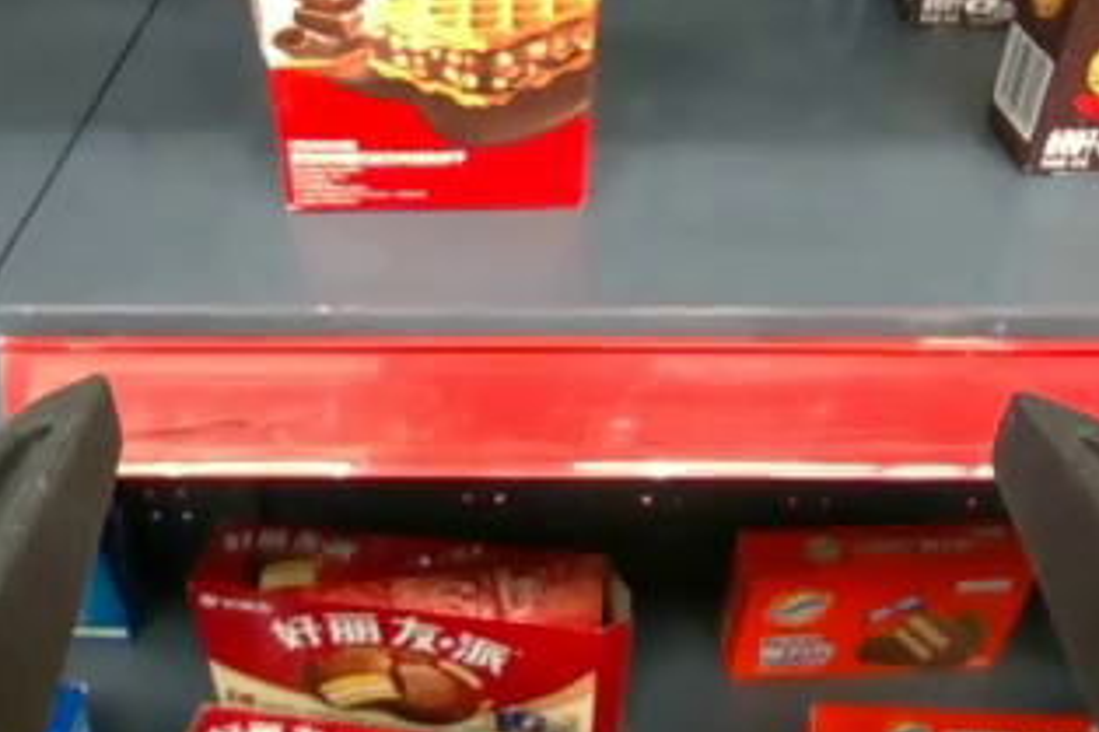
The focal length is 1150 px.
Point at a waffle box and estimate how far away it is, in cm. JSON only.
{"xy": [421, 1], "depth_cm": 32.1}
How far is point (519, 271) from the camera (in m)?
0.34
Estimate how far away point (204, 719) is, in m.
0.57
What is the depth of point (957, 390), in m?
0.32
